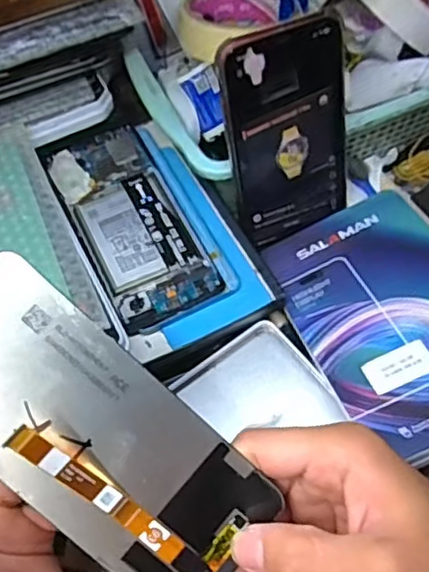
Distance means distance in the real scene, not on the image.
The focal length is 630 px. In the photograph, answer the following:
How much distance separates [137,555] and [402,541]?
104 mm

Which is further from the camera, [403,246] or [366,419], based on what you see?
[403,246]

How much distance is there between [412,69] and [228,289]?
18.9cm

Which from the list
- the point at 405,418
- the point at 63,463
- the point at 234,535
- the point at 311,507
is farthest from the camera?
the point at 405,418

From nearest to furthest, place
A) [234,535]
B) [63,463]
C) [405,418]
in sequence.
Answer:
[63,463] → [234,535] → [405,418]

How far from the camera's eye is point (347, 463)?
255mm

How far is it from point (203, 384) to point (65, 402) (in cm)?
16.2

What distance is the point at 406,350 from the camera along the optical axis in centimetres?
34.9

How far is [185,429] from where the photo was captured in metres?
0.255

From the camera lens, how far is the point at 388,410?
1.079 ft

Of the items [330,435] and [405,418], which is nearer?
[330,435]

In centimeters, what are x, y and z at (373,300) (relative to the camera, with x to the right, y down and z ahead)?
(9.4, 1.0, 38.1)

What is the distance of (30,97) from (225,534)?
0.324 meters

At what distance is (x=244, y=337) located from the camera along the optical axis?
0.398m

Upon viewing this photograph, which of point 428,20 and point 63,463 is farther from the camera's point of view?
point 428,20

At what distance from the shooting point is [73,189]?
1.429ft

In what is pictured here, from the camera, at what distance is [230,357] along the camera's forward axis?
0.403 meters

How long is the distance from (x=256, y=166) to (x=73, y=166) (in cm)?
13.1

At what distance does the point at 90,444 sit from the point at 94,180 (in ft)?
0.790

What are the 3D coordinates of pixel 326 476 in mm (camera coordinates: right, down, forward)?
(47, 80, 258)

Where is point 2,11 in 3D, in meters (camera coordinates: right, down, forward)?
(-0.135, -0.172, 0.417)

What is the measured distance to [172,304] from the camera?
1.284 feet

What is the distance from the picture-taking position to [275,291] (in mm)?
404
